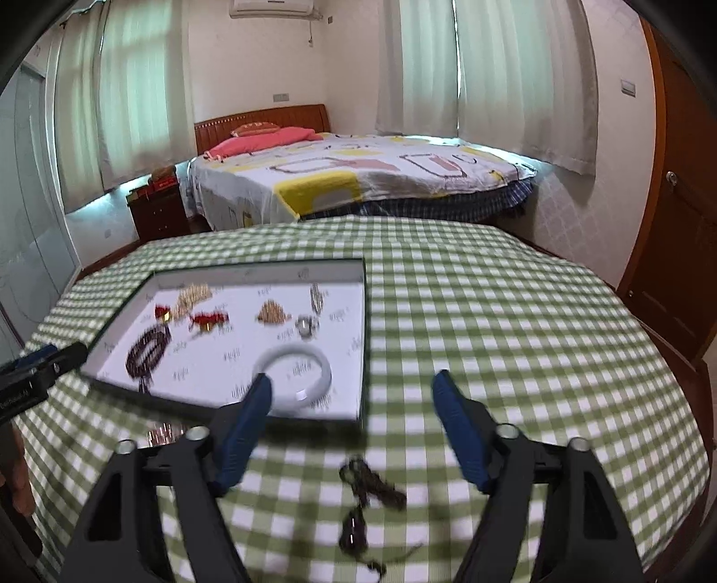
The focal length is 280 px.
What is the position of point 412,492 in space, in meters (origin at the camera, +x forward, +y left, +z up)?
(0.149, -0.041, -0.122)

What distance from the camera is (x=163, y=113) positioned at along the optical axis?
57.19 inches

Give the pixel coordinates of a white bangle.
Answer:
(294,375)

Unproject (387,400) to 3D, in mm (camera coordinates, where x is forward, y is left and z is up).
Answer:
(211, -30, -74)

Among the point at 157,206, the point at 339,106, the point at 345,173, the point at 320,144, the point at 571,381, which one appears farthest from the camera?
the point at 339,106

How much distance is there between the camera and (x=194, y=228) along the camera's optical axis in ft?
6.552

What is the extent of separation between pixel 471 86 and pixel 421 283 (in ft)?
5.366

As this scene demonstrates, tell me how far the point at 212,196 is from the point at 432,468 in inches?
53.97

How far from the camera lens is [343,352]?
0.253 metres

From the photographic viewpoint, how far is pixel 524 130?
1005 mm

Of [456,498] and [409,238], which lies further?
[409,238]

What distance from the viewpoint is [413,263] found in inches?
14.81

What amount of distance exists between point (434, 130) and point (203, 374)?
6.242 feet

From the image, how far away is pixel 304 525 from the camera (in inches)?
5.25

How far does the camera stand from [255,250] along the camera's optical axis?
43.0 cm

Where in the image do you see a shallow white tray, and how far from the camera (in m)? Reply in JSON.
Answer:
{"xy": [341, 269], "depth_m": 0.333}

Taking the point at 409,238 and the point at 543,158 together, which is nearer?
the point at 409,238

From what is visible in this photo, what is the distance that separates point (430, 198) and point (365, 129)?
181.7 centimetres

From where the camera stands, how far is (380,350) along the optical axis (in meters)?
0.255

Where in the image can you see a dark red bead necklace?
(146, 354)
